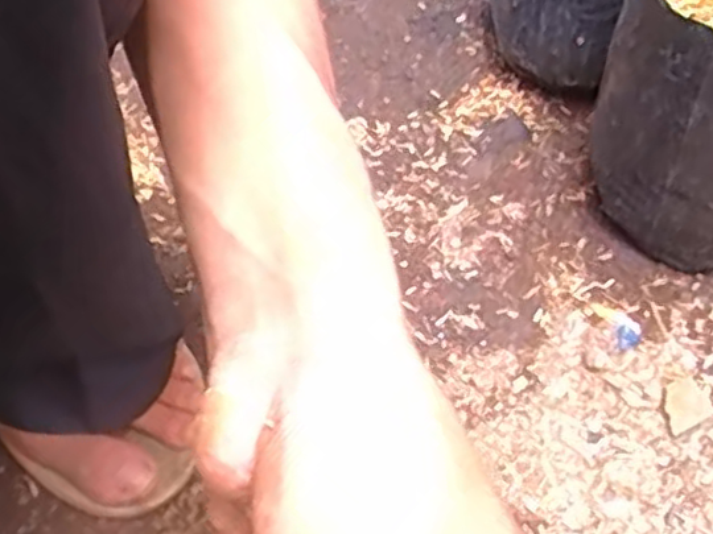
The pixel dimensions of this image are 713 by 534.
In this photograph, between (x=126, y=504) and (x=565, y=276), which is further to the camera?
(x=565, y=276)

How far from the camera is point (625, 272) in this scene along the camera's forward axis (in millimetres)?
477

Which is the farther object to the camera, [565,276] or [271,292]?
[565,276]

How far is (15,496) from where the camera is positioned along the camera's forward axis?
40.0 cm

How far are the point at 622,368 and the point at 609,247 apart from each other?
0.080 meters

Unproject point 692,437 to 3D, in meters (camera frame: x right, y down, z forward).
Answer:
(0.173, 0.087, 0.422)

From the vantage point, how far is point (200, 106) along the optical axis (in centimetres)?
23.4

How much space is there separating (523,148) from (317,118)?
33.5cm

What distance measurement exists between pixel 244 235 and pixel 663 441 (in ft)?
0.992

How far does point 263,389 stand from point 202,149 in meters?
0.078

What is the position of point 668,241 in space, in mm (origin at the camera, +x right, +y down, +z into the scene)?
(178, -14, 465)

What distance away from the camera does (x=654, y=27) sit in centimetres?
37.4

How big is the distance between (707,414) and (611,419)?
4.9 cm

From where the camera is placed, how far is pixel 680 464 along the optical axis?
0.416m

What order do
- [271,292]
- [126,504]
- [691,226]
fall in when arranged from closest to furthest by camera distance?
[271,292] → [126,504] → [691,226]

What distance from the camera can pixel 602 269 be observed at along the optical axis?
480 mm

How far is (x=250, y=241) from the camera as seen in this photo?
0.199 m

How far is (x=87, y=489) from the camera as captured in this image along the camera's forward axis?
0.383m

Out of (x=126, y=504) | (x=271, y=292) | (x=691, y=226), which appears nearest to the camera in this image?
(x=271, y=292)

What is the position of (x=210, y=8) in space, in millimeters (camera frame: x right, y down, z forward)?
(-43, -78, 251)

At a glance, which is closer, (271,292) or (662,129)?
(271,292)

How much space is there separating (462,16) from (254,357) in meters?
0.493

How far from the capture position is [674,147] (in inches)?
16.05
